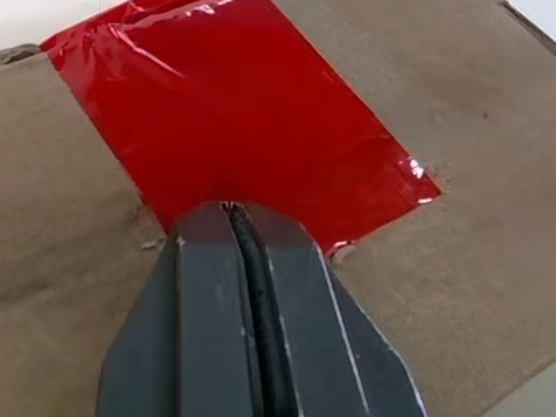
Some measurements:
Is the spot at pixel (254,152) in front of the spot at pixel (27,379), as seen from the camera?
=> nope
Camera-to-spot at pixel (319,365) range?
=> about 6.3 centimetres
Distance of the spot at pixel (472,91) from camera < 6.3 centimetres?
=> nope
Along the viewing direction, how far away is the spot at pixel (28,381)?
=> about 8.8 centimetres
Is the separation between the spot at pixel (347,61) and the camera under 8 centimetres?
=> nope
what's the real distance the spot at pixel (121,68) to the spot at pixel (254,152)
=> about 3.2 centimetres
Say the depth of the spot at pixel (121,68).
=> about 12.3 centimetres
Give an estimate of the distance between the spot at pixel (347,61) and the spot at pixel (319,365).
=> about 8.6 centimetres
